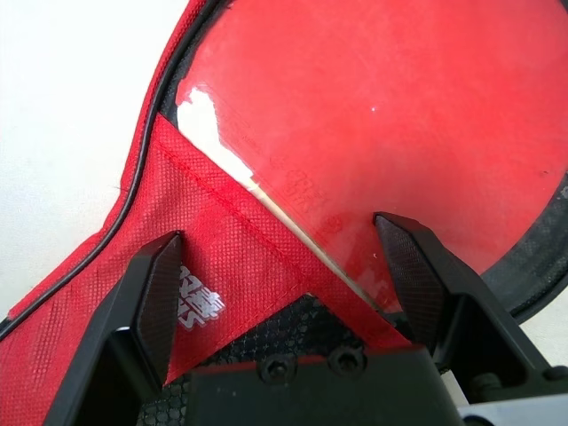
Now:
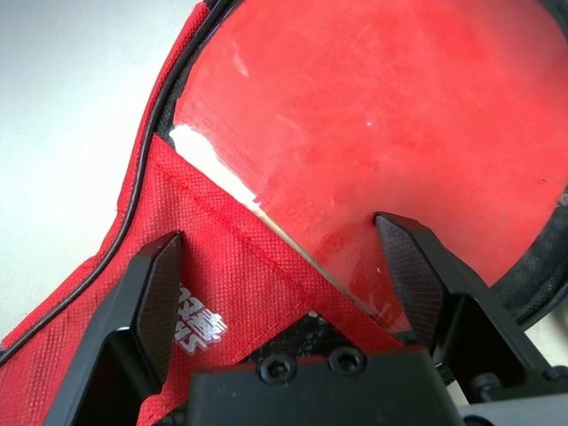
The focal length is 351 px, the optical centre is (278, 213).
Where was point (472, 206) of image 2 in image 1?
[475, 196]
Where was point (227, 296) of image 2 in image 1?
[226, 276]
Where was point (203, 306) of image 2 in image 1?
[202, 285]
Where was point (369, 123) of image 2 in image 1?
[373, 108]
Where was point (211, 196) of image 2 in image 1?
[213, 177]
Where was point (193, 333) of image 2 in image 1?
[191, 310]
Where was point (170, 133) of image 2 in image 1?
[174, 113]
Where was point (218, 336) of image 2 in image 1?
[216, 314]
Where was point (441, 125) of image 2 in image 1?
[447, 113]
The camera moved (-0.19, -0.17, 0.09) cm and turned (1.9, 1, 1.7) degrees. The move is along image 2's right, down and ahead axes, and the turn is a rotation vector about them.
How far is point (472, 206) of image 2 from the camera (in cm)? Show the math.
Same point in image 1: (475, 196)
Lens distortion: small
Corrected for the turn = (475, 196) rotated by (-1.9, -1, -1.7) degrees = (466, 202)
Parallax in x = 466 − 472 = -6 px, too small to triangulate
Depth ≈ 14.2 cm
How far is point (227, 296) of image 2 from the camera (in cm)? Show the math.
Same point in image 1: (226, 276)
Lens distortion: small
Corrected for the turn = (226, 276) rotated by (-1.9, -1, -1.7) degrees = (221, 290)
Parallax in x = 221 − 227 = -6 px, too small to triangulate
Depth ≈ 13.0 cm
